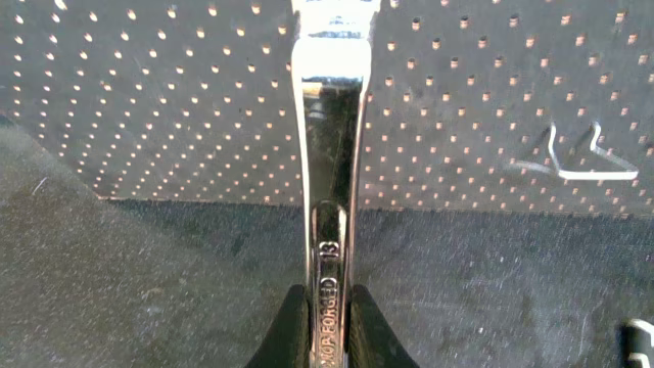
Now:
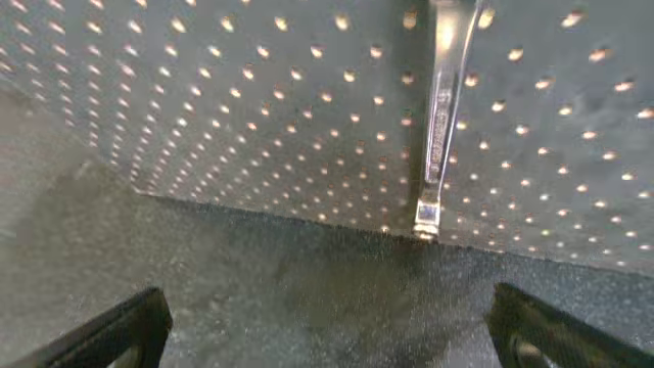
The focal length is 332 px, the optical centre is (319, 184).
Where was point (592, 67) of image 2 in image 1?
[410, 72]
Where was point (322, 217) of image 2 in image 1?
[267, 199]
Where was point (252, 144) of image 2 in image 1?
[208, 140]
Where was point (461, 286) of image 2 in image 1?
[375, 237]
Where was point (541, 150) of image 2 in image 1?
[402, 125]
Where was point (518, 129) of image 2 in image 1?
[384, 111]
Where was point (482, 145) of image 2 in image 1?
[367, 125]
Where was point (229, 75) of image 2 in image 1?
[190, 87]
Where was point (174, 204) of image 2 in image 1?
[136, 205]
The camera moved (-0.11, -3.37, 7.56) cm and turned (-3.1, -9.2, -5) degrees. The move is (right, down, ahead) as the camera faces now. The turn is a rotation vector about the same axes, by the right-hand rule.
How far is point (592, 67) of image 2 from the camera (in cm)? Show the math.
Match in image 1: (410, 72)
Lens distortion: small
With the camera's turn undone = (410, 72) rotated by (3.1, 9.2, 5) degrees = (484, 55)
Disparity in x = 484 - 592 = -108 px
Pixels from centre = 484 - 319 = 165 px
Depth = (focal length * move right - pixels from centre * move ahead) / disparity = (332 * (-0.11) - 165 * 7.56) / (-108) = (-36.52 - 1247.4) / (-108) = -1283.92 / (-108) = 11.9 cm
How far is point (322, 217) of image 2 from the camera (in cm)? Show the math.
Match in image 1: (267, 199)
Lens distortion: small
With the camera's turn undone = (267, 199) rotated by (3.1, 9.2, 5) degrees = (320, 179)
Disparity in y = 179 - 217 = -38 px
Pixels from centre = 179 - 184 = -5 px
Depth = (focal length * move down - pixels from centre * move ahead) / disparity = (332 * (-3.37) - (-5) * 7.56) / (-38) = (-1118.84 - (-37.8)) / (-38) = -1081.04 / (-38) = 28.4 cm
